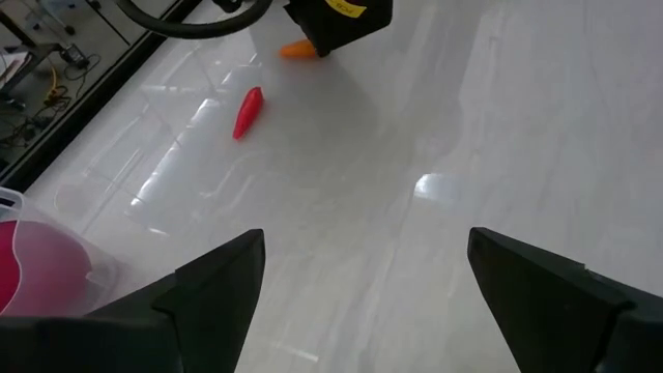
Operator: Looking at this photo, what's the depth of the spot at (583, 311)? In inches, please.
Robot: 2.4 inches
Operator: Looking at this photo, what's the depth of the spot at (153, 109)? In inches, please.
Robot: 14.7 inches
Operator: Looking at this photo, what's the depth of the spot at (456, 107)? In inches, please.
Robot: 10.7 inches
